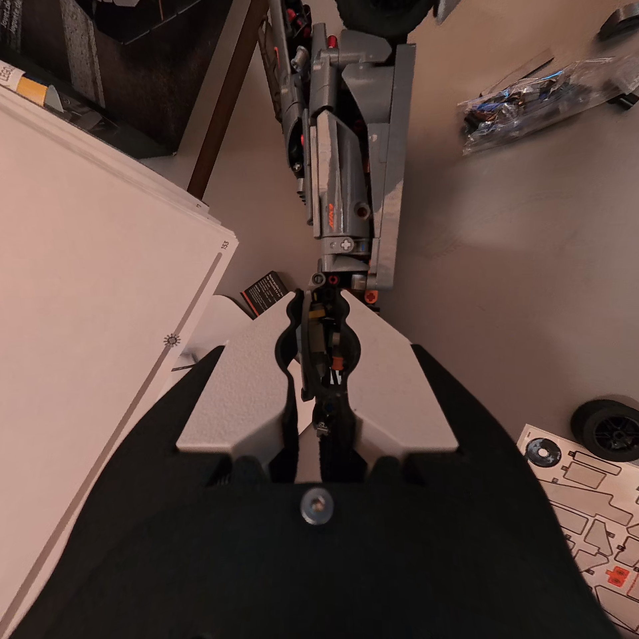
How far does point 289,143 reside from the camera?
154mm

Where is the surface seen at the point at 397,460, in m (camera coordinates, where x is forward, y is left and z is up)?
(0.061, -0.018, -0.032)

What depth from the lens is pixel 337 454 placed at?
140mm

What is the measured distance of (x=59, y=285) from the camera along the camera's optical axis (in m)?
0.105

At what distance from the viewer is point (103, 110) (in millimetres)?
208

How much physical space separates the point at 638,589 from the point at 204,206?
0.423m

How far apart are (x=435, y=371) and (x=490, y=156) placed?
0.703ft

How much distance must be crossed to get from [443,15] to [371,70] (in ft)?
0.112

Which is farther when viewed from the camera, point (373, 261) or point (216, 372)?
point (373, 261)

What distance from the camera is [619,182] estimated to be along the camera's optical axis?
191mm

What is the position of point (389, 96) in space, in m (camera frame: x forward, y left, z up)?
(0.117, -0.030, 0.097)

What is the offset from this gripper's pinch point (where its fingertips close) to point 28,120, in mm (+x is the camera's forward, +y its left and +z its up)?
(-40, 121, 67)

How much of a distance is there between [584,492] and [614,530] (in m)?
0.036

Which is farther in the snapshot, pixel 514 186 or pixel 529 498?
pixel 514 186

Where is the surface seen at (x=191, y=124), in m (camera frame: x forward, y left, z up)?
(0.270, 0.129, 0.196)

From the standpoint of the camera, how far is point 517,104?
0.191m

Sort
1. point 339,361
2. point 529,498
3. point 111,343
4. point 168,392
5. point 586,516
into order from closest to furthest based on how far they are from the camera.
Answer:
point 529,498 → point 168,392 → point 111,343 → point 339,361 → point 586,516

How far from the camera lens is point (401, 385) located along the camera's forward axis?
7.9cm

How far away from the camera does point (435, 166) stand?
0.220 m

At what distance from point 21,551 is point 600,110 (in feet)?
1.232

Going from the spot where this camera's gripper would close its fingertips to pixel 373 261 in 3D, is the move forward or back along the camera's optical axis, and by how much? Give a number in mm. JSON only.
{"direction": "back", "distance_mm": 27}

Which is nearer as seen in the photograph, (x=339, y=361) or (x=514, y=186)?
(x=339, y=361)

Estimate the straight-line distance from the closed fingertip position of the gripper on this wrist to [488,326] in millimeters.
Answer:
157

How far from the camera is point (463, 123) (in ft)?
0.695

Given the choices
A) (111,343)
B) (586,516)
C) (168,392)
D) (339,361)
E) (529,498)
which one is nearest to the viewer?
(529,498)

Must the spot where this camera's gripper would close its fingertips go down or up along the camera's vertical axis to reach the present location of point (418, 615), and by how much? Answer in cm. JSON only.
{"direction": "down", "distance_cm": 5.7}

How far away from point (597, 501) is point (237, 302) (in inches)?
13.85
